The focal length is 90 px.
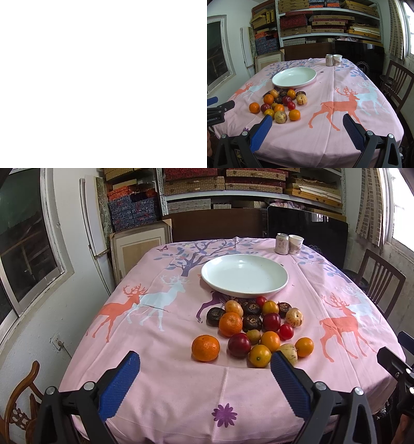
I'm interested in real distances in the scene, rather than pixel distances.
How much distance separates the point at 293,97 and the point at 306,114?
9.8 cm

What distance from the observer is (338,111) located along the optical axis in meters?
0.271

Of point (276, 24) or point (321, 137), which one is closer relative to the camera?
point (321, 137)

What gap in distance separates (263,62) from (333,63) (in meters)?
1.353

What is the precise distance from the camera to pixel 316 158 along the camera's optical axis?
0.473ft

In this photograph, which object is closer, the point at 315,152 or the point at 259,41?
the point at 315,152

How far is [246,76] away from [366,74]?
7.157 feet

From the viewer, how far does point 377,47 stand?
1.085 m

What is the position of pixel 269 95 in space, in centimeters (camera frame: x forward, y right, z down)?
(32.5, -16.8, 4.6)

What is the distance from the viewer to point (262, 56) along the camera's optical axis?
4.783 feet

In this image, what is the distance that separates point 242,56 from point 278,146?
1.690 m

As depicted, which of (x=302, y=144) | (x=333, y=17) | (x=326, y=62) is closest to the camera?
(x=302, y=144)

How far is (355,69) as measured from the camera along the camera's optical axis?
0.551 m

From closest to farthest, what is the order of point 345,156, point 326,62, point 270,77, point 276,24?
point 345,156, point 270,77, point 326,62, point 276,24

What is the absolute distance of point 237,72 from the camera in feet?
3.676

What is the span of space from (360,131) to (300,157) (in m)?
0.167

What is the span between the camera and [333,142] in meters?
0.173

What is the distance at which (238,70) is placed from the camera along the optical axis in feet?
3.745

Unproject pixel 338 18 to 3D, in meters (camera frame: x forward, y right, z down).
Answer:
(1.142, 0.488, -1.132)

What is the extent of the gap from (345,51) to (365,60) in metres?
0.393

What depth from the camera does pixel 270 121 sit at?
0.097 m

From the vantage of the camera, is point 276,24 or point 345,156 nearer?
point 345,156

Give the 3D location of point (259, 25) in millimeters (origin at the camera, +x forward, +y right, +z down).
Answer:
(1233, -983, -1187)
